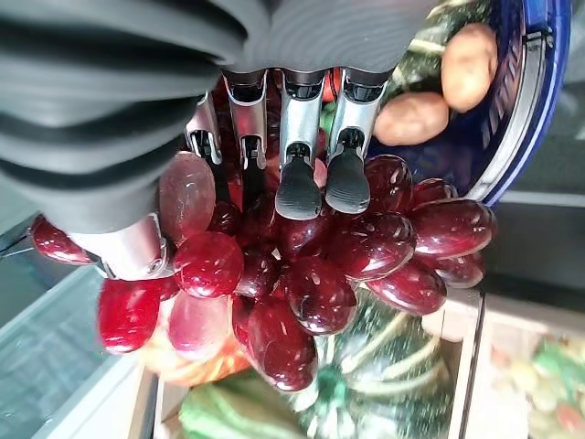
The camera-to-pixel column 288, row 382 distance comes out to 9.6cm.
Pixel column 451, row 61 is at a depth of 34.8cm.
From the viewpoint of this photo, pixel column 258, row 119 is 11.6cm away.
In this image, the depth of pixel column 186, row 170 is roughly 9.5cm.
